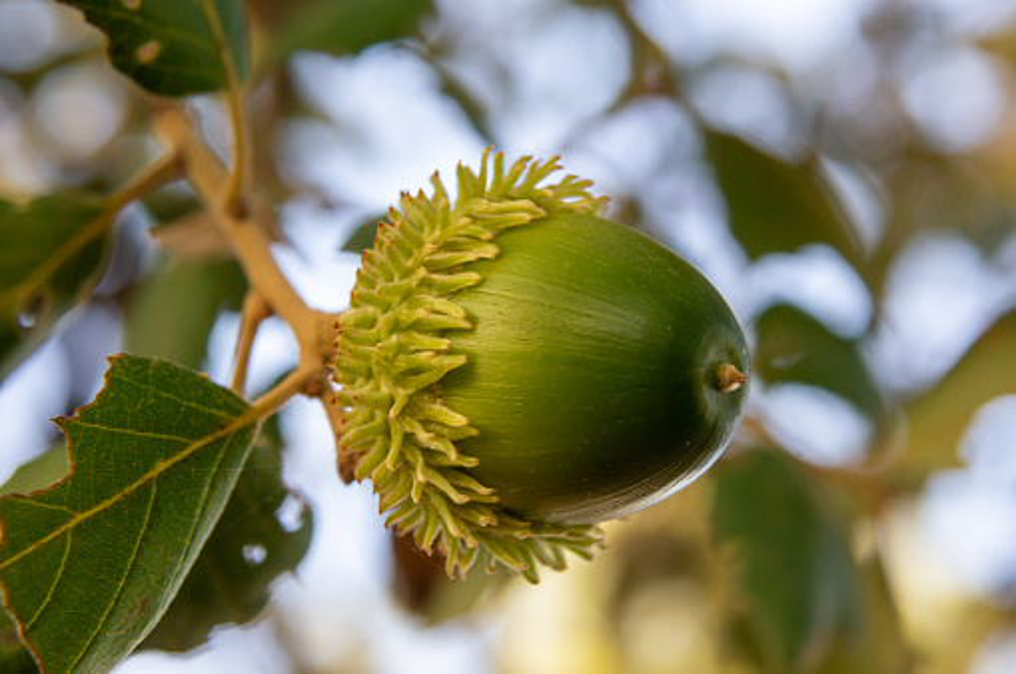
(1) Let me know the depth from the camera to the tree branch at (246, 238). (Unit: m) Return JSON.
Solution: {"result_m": 0.138}
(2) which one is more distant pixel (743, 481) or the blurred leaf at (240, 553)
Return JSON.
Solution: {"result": "pixel (743, 481)"}
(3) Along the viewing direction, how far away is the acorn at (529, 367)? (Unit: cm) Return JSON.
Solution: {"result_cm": 11.1}
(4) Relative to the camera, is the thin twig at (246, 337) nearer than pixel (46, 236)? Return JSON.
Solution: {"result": true}
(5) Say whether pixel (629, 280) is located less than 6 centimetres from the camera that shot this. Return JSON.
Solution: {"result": false}
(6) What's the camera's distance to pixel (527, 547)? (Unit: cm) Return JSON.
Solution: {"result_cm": 12.2}
